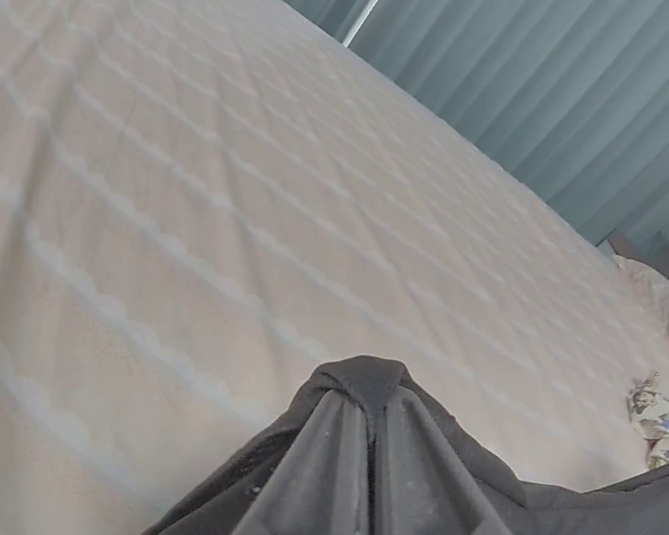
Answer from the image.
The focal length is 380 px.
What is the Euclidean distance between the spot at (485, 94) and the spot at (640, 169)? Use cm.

74.9cm

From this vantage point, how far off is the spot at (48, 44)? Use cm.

33.2cm

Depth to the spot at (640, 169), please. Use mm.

1233mm

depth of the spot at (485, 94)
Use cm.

125.9cm

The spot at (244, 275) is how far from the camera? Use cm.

32.1cm

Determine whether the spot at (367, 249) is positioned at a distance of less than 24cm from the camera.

No

